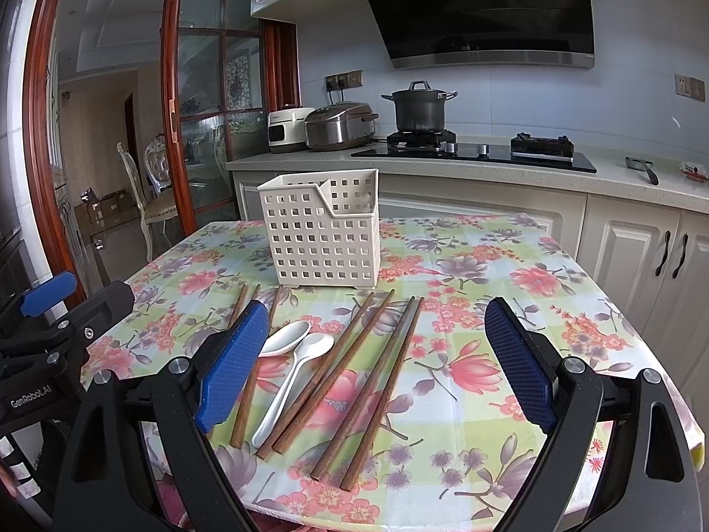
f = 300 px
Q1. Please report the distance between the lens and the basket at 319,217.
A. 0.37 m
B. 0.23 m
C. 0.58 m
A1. A

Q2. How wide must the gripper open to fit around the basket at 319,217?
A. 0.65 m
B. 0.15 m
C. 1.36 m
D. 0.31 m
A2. B

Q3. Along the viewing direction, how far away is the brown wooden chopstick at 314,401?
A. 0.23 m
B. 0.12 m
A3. A

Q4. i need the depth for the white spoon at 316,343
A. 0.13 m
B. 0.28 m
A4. B

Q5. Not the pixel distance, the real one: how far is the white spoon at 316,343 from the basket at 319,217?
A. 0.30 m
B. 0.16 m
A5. B

